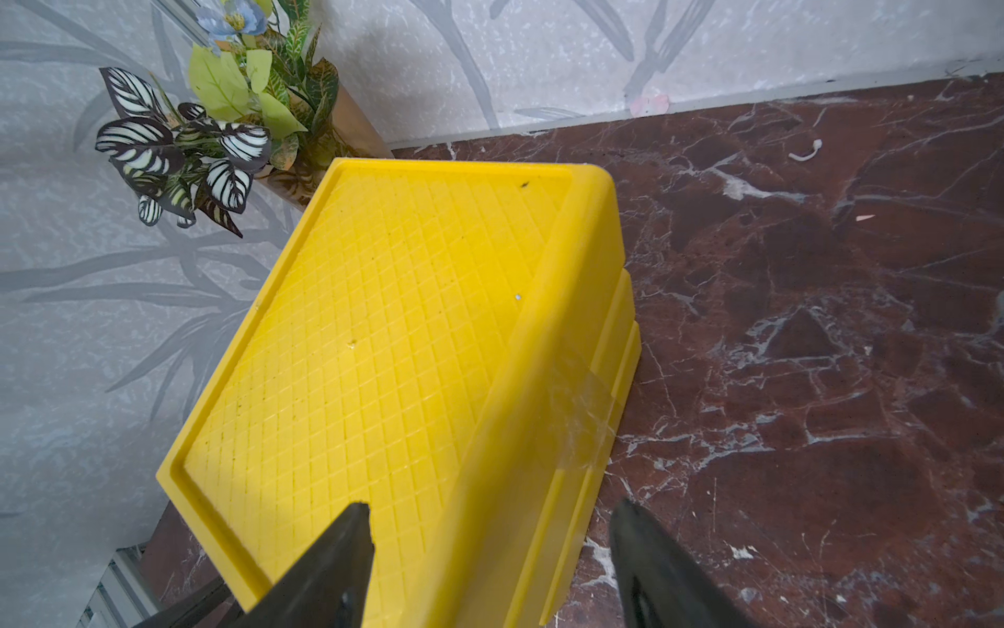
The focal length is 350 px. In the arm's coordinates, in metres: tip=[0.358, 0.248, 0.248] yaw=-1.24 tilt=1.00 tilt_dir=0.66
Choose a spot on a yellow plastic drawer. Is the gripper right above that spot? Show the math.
Yellow plastic drawer: at (420, 382)
Where the gripper would land: (620, 509)
Offset right in the picture: about -0.041 m
Offset up in the picture: about 0.045 m
Picture right, in the arm's axes = (cos(yaw), sin(yaw)) = (cos(-1.24), sin(-1.24)) = (0.325, -0.946)
Picture up, in the arm's axes = (-sin(yaw), cos(yaw)) = (0.946, 0.325)
Move = offset right * picture right + offset up * picture up = -0.041 * (0.325, -0.946) + 0.045 * (0.946, 0.325) = (0.029, 0.053) m
Goal = tip + move = (0.358, 0.248) + (0.029, 0.053) = (0.387, 0.301) m
Distance to move = sqrt(0.029^2 + 0.053^2) = 0.060 m
Lined up (within 0.02 m)? 0.060 >= 0.02, so no
